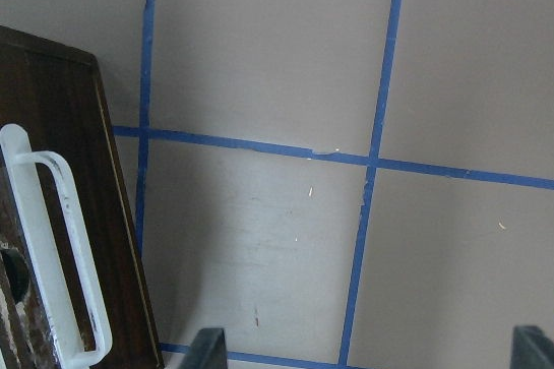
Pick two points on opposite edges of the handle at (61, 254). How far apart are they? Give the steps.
True size ≈ 16.7 cm
Opposite edges: (34, 151), (90, 366)
Size in the image = √((90 - 34)² + (366 - 151)²) = 222 px
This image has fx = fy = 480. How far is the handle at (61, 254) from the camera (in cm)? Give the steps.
Distance = focal length × true size / size in the image = 480 × 16.7 / 222 = 36.1 cm
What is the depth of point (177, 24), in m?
0.46
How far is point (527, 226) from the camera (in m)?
0.50
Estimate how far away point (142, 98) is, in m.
0.48
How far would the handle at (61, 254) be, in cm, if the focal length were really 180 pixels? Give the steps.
Distance = focal length × true size / size in the image = 180 × 16.7 / 222 = 13.5 cm
